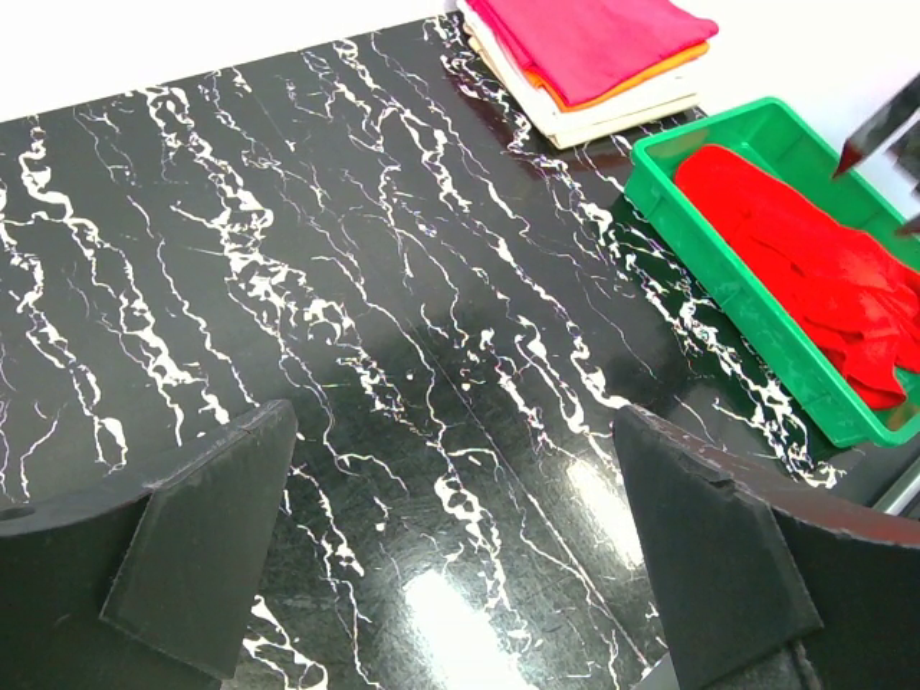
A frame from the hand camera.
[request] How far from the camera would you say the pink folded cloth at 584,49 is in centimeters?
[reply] The camera is 61.7 cm from the pink folded cloth at 584,49.
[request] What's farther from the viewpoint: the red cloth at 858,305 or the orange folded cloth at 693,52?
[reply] The orange folded cloth.
